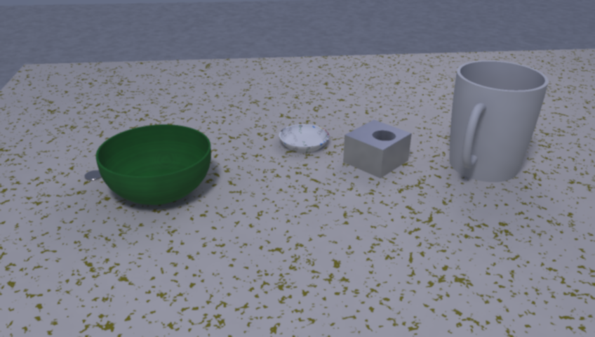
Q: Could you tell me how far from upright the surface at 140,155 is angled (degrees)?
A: 32 deg.
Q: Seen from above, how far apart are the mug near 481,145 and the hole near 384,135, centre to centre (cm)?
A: 13 centimetres.
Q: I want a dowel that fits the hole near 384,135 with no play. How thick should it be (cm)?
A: 3 centimetres.
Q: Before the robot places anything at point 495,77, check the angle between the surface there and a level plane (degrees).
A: 88 deg.
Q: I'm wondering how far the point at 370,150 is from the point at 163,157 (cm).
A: 25 centimetres.
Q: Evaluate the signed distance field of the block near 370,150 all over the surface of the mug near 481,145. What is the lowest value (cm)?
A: 5 centimetres.
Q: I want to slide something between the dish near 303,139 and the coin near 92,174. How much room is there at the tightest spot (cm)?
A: 22 centimetres.
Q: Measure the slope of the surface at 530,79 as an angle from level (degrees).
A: 89 deg.
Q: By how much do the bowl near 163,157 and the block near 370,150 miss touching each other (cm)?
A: 16 centimetres.
